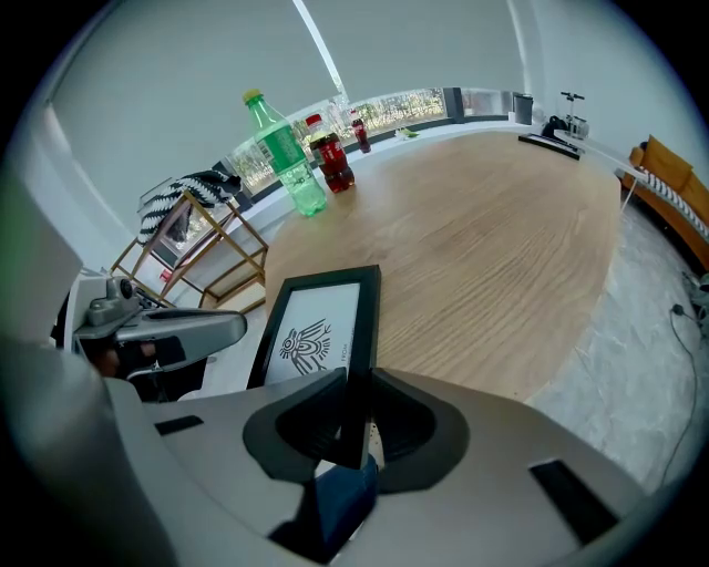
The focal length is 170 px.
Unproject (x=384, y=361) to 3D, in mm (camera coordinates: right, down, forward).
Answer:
(19, 56, 115)

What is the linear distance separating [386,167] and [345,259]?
1.053ft

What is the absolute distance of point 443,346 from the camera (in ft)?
0.36

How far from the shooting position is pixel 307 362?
121mm

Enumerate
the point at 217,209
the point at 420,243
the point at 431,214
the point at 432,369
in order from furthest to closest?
the point at 217,209
the point at 431,214
the point at 420,243
the point at 432,369

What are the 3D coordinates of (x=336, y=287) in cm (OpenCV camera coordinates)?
(-2.0, 0.2, 14.8)

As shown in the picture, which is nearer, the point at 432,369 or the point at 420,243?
the point at 432,369

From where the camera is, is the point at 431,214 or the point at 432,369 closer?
the point at 432,369

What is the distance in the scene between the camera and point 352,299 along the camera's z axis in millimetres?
138

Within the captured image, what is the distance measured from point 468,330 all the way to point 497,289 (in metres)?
0.05

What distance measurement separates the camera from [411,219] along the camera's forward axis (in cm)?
20.4

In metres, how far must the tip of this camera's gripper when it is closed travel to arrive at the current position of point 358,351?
0.01

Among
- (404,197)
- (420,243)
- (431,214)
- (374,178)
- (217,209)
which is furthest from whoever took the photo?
(217,209)

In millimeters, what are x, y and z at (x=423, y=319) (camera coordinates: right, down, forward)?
(51, 27, 125)

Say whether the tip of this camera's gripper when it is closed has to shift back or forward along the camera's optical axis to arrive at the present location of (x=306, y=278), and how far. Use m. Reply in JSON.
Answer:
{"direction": "forward", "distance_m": 0.054}

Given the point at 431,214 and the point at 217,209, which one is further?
the point at 217,209

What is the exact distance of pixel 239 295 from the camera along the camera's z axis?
1001 millimetres

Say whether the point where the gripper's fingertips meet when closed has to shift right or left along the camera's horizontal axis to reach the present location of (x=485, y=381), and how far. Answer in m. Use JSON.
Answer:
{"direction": "right", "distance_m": 0.091}

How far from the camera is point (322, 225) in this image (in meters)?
0.27

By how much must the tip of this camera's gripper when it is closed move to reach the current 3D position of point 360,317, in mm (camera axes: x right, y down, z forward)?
(8, -27, 23)

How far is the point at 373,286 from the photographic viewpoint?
0.14m

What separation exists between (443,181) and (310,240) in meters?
0.25

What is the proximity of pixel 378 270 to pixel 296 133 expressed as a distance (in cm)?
127.0

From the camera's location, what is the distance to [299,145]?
223mm

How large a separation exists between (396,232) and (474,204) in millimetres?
119

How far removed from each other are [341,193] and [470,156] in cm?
31.7

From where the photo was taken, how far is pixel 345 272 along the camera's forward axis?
15.1 cm
